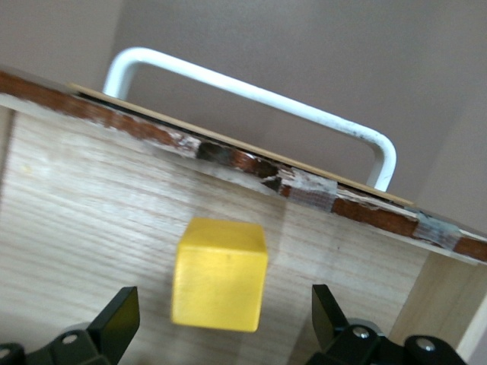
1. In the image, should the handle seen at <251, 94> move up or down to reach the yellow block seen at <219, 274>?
down
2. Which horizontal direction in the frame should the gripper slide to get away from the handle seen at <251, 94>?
left
